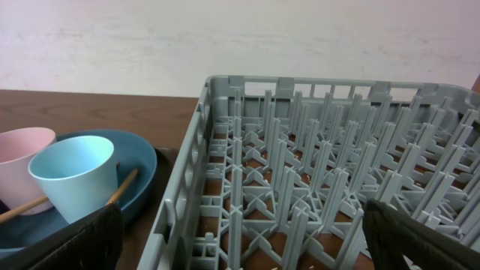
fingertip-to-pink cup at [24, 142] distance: 32.7 cm
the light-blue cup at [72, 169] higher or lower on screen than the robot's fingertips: higher
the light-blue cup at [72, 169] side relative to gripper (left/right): left
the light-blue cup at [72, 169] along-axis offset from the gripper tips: 16.6 cm
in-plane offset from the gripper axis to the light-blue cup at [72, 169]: left by 19.4 cm, down by 8.3 cm
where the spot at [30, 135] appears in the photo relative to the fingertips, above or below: above
